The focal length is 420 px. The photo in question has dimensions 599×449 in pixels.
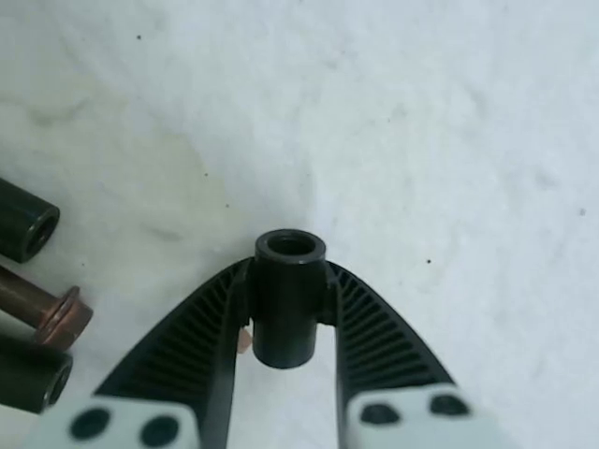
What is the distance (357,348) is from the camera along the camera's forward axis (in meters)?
0.092

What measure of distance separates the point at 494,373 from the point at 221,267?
0.333ft

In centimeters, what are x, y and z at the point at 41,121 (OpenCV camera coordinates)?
(-8.0, -3.1, 12.6)

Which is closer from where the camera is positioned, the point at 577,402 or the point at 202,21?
the point at 202,21

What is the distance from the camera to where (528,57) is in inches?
5.03

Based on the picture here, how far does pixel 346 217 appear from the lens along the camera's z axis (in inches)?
5.33

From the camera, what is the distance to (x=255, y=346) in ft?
0.413

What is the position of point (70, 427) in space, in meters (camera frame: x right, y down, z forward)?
(-0.040, 0.034, 0.071)

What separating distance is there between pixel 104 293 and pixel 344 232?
0.080 metres

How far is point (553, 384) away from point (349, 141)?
113 millimetres

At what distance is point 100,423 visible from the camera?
0.072 m

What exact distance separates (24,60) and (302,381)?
132 mm

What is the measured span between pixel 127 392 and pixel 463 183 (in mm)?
110

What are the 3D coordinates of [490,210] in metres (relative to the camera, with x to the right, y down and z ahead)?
(0.059, -0.005, 0.137)

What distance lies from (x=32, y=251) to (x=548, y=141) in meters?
0.156

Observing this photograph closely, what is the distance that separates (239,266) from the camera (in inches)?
4.87

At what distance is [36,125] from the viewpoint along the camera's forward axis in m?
0.126

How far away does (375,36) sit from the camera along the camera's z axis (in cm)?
12.5

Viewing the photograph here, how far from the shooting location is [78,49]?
12.3cm
